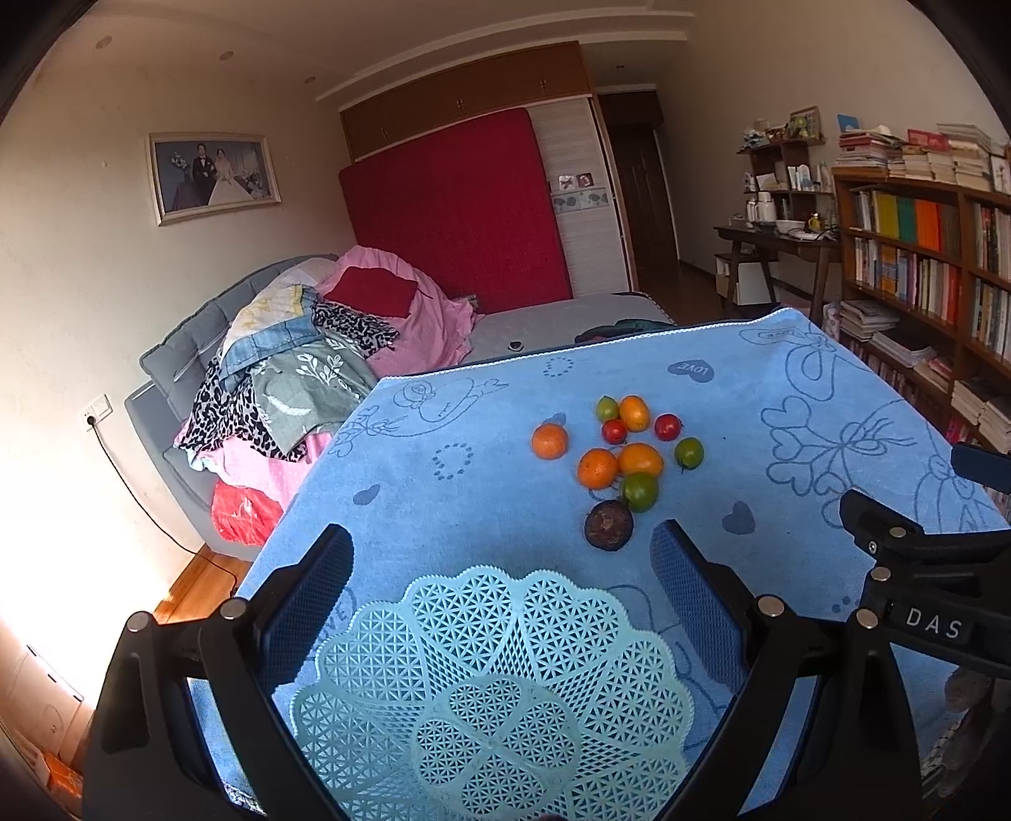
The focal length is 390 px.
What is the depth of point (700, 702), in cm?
16.6
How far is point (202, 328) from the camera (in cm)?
137.5
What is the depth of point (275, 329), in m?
1.14
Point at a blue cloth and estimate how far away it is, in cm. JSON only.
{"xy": [443, 480], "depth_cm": 41.6}
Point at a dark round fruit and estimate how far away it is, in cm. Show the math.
Position in the image: (608, 525)
Edge pixels: (608, 499), (608, 551)
Size in pixels = 551 - 499 = 52 px
Actual size ≈ 4.1 cm
Distance from the camera = focal length * actual size / size in pixels = 390 * 4.1 / 52 = 30.7 cm
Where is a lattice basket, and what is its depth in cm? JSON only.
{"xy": [493, 689], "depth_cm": 20.7}
